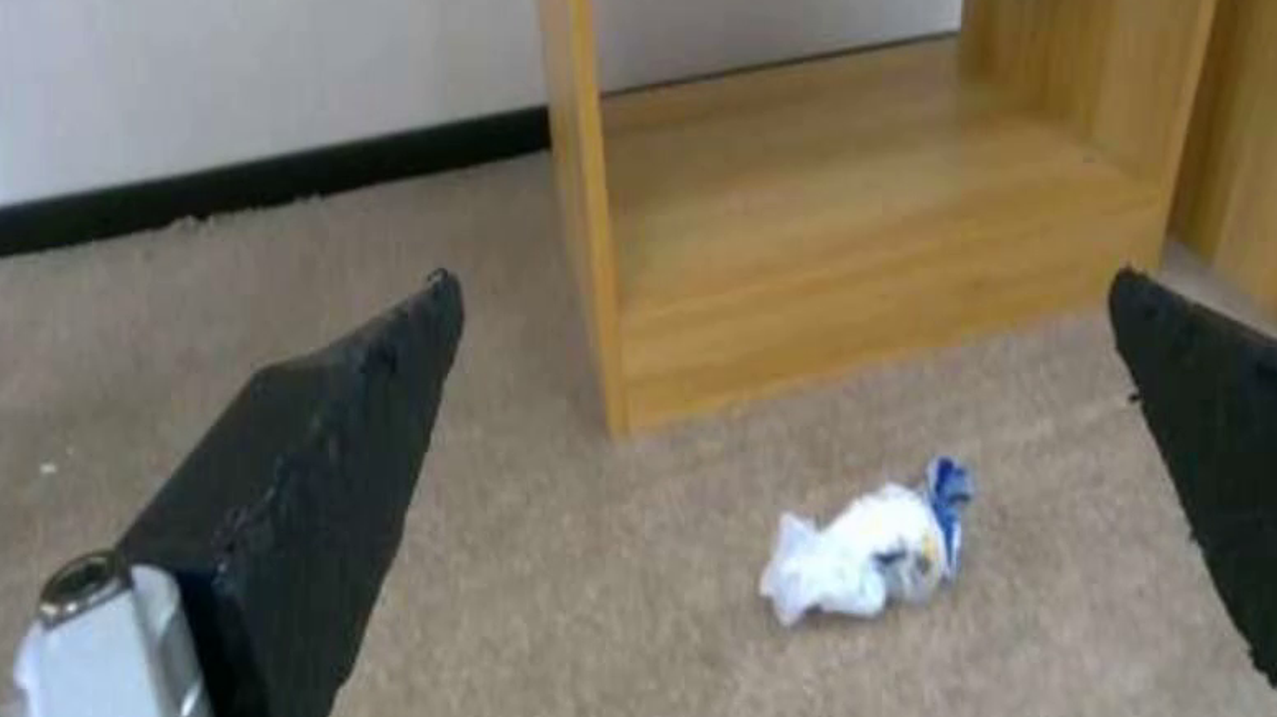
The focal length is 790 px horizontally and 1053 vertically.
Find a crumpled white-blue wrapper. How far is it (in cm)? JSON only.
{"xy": [864, 556], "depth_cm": 54.6}
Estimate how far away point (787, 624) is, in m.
0.560
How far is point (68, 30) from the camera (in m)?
0.875
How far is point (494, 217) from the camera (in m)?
0.967
